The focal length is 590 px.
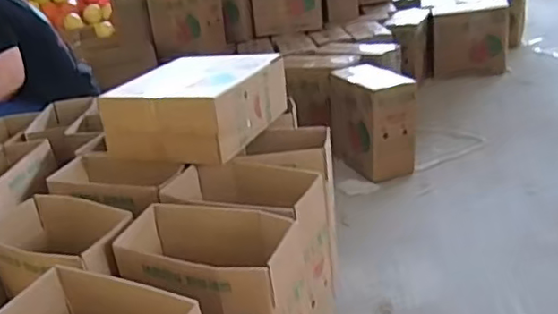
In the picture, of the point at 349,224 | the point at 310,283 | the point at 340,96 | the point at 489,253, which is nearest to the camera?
the point at 310,283

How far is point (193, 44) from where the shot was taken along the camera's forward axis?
7.939ft

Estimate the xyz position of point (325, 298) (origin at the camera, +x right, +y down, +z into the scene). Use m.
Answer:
(0.094, 0.293, 1.214)

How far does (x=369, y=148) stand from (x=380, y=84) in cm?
20.6

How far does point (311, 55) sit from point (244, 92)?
1.021 m

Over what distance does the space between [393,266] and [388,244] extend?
9.5 centimetres

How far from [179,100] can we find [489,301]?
2.609 ft

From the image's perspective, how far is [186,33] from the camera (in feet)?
7.853

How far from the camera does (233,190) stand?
1271mm

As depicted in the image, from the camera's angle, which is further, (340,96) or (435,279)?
(340,96)

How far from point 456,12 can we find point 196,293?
6.597 ft

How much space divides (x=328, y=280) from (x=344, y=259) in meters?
0.264

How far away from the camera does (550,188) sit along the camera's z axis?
1734 millimetres

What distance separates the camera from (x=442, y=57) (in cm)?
263.8

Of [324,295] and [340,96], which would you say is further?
[340,96]

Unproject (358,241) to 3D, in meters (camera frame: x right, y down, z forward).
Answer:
(0.206, 0.225, 1.569)

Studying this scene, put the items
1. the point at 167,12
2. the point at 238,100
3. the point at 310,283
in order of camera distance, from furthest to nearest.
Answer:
the point at 167,12 → the point at 238,100 → the point at 310,283

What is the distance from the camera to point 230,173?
125.8 cm

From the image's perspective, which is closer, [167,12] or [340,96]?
[340,96]

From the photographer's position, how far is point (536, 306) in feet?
4.195

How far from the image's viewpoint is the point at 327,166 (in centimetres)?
128.3

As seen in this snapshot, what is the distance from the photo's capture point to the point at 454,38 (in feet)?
8.475

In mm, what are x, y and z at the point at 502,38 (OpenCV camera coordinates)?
(908, -485, 2615)
